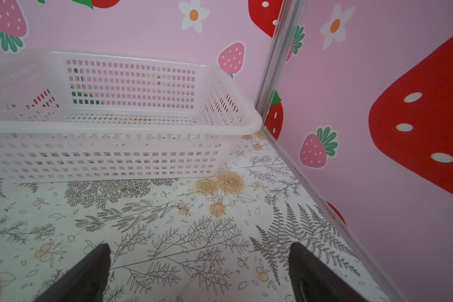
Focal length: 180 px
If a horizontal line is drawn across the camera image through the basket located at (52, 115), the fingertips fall below it.
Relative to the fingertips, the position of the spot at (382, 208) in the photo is higher.
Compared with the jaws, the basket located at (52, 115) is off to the left.
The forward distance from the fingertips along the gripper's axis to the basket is 267mm.
